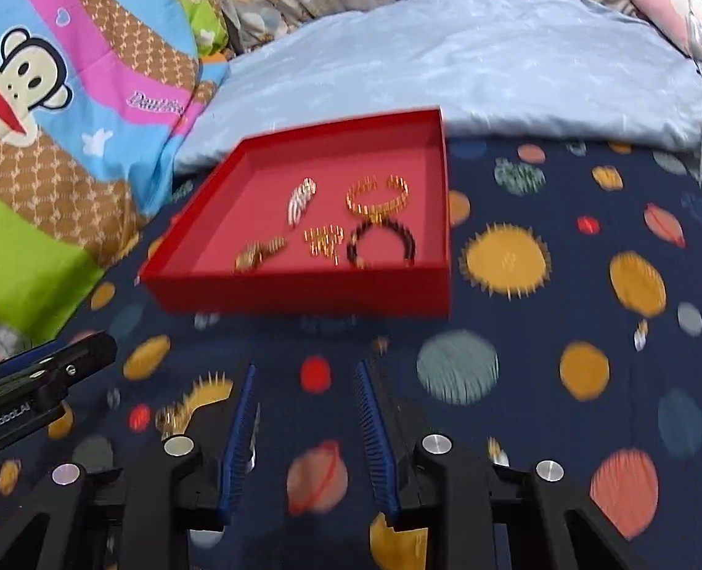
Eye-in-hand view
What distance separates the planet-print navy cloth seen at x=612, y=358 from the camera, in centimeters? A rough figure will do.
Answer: 19
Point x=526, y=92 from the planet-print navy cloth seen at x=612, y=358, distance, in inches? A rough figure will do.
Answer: 14
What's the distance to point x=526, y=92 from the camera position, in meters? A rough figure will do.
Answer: 0.40
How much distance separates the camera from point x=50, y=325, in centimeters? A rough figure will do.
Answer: 34
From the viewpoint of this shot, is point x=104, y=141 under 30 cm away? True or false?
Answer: False.
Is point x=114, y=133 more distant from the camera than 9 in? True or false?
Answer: True.
